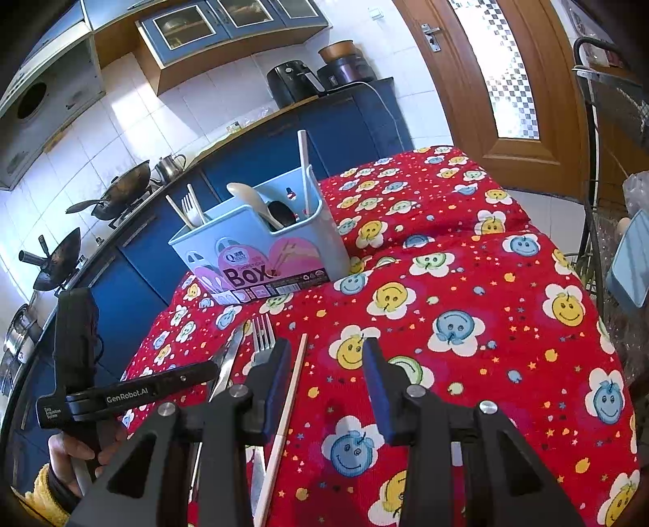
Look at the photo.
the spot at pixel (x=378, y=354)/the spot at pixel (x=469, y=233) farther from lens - The spot at pixel (x=469, y=233).
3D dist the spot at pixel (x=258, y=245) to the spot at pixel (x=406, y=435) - 0.209 m.
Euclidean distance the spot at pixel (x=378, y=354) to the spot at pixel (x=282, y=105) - 1.442 m.
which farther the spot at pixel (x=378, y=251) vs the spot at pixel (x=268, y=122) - The spot at pixel (x=268, y=122).
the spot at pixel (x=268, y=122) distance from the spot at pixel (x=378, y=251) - 0.828 m.
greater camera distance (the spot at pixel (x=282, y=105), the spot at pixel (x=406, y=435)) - The spot at pixel (x=282, y=105).
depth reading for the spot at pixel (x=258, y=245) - 0.234 m.
